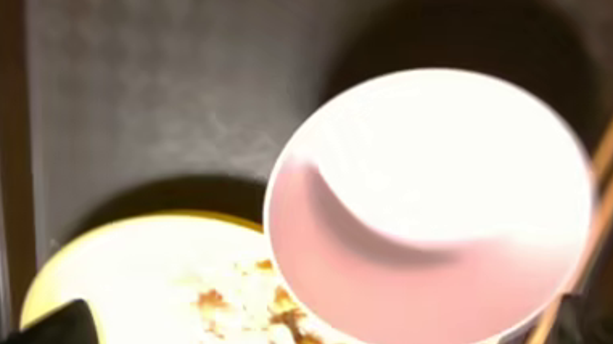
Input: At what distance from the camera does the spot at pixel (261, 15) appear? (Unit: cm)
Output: Around 21.3 cm.
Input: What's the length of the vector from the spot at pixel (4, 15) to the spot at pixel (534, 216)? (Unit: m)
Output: Just about 0.245 m.
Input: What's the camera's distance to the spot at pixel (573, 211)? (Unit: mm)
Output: The camera is 212 mm from the spot at pixel (573, 211).
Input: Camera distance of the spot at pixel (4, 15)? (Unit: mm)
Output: The spot at pixel (4, 15) sits about 220 mm away.
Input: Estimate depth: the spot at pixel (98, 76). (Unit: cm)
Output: Approximately 22.9 cm.
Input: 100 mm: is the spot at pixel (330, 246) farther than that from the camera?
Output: Yes.
